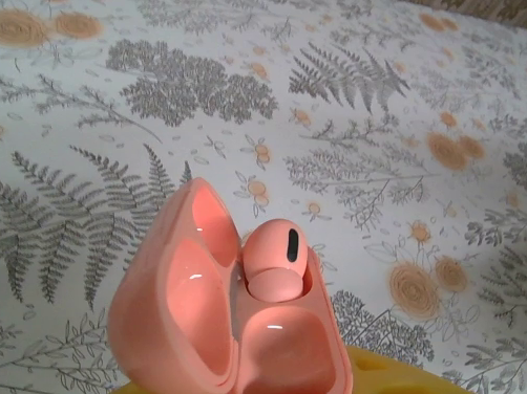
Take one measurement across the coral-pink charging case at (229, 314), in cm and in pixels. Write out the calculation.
Physical span ≈ 4.0 cm
Edge pixels: (132, 262), (352, 381)
Span in pixels = √((352 - 132)² + (381 - 262)²) = 250 px
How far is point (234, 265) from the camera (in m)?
0.090
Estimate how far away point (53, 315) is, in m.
0.190
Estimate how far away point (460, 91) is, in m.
0.475
